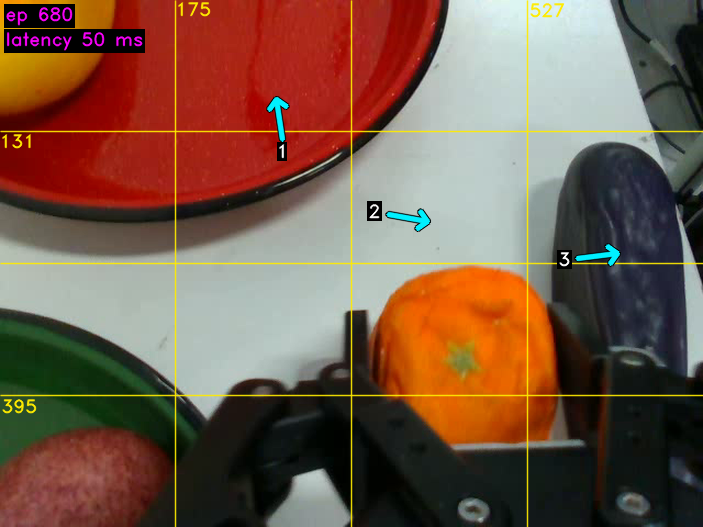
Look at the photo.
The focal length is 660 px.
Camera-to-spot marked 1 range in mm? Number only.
285
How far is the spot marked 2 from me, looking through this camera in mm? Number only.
268
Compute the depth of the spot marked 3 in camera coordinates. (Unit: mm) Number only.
227
